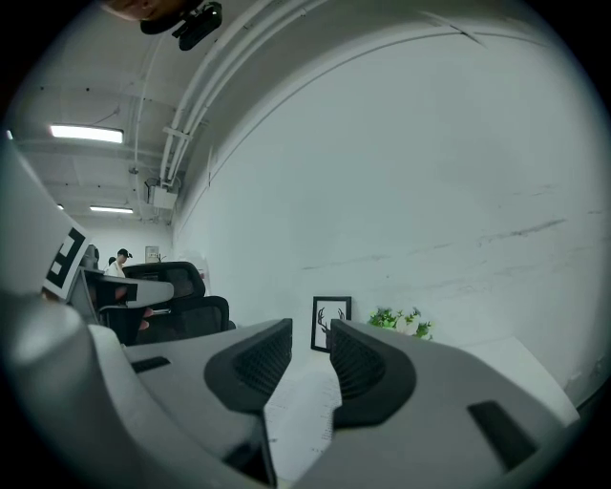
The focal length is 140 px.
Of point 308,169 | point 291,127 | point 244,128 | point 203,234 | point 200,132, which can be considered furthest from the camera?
point 200,132

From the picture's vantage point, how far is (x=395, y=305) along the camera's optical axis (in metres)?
0.383

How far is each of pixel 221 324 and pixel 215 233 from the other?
0.982 meters

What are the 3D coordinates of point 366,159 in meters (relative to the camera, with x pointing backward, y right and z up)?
(-0.449, 0.213, 0.314)

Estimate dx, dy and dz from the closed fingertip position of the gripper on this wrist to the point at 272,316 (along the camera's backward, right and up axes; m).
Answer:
(-0.601, -0.172, -0.310)

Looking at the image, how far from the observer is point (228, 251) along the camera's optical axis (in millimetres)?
1044

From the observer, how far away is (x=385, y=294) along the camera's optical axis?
15.94 inches

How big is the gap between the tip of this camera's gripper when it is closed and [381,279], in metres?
0.394

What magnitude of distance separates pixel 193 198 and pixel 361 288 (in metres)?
2.777

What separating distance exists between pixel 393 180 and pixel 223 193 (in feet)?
4.306

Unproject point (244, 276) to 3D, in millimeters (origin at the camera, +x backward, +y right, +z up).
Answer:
(-884, -399, -186)

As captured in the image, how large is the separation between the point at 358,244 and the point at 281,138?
75.6 cm

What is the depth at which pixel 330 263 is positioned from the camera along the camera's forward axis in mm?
525

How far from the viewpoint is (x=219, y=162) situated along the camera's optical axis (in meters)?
1.344

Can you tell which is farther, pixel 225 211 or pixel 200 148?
pixel 200 148

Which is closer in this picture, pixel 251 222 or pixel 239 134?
pixel 251 222

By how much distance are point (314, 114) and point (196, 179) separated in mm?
2447

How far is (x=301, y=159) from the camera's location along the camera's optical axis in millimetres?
628

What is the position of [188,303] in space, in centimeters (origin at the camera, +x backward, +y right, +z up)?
(-43.2, -44.2, -20.8)

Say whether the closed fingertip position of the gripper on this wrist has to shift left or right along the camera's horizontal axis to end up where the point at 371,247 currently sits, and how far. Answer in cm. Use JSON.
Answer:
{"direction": "right", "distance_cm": 21.6}

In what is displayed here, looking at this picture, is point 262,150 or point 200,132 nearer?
point 262,150

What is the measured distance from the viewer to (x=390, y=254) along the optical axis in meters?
0.403

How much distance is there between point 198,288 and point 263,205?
0.537 m

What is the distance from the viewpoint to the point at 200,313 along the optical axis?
0.466 m

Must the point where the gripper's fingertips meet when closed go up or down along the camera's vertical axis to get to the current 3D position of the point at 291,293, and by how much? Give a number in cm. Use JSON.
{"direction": "down", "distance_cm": 15.5}

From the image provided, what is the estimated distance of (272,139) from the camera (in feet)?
2.548

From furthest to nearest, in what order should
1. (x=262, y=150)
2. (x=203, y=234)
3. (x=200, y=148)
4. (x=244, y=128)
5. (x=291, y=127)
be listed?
(x=200, y=148) → (x=203, y=234) → (x=244, y=128) → (x=262, y=150) → (x=291, y=127)
